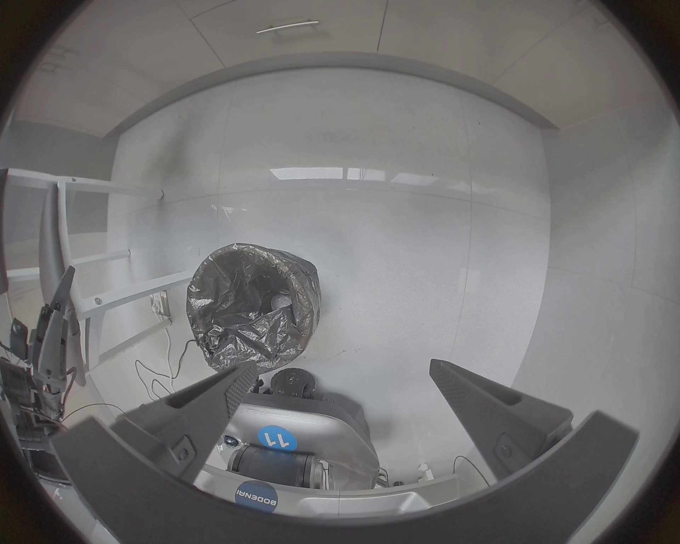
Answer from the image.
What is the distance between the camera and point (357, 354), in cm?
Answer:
57.4 centimetres
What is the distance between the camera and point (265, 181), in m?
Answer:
0.482 metres
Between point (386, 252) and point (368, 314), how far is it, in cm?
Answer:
19.4 centimetres
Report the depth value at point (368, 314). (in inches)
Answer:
21.6 inches
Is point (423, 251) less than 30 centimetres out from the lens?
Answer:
no
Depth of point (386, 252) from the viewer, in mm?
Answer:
516 millimetres
